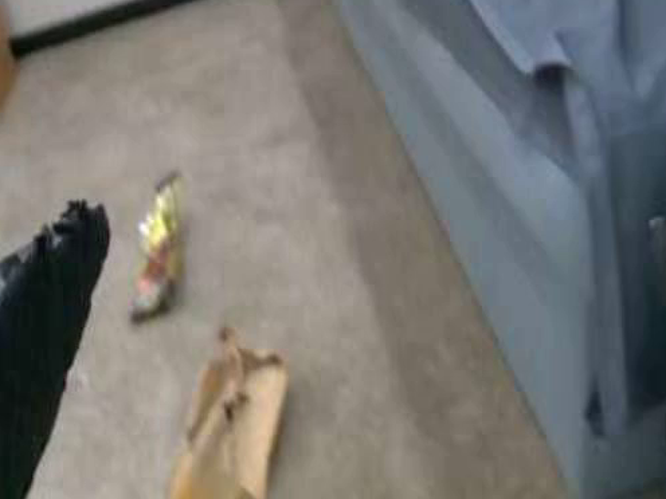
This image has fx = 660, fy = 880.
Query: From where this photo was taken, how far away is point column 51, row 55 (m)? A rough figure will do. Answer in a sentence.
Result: As far as I can tell, point column 51, row 55 is 1.7 metres from the camera.
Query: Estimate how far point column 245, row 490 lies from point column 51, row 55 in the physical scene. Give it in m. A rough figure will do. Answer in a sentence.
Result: A straight line from point column 51, row 55 to point column 245, row 490 would be 1.4 metres long.
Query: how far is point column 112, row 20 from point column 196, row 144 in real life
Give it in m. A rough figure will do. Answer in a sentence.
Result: Measured point to point, point column 196, row 144 and point column 112, row 20 are 0.8 metres apart.
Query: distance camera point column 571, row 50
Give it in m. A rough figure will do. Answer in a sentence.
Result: Along the camera's viewing axis, point column 571, row 50 is 0.4 metres out.
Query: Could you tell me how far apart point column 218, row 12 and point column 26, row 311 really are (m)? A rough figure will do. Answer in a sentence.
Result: distance from point column 218, row 12 to point column 26, row 311 is roughly 1.7 metres
